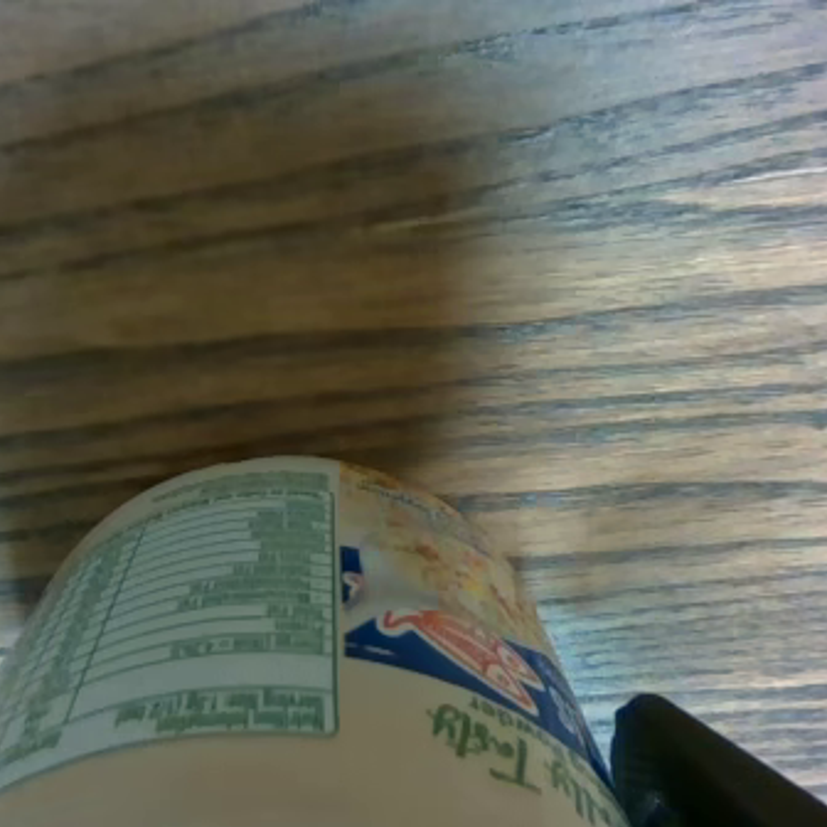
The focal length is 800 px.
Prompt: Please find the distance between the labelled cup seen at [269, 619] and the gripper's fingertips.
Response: roughly 3.3 centimetres

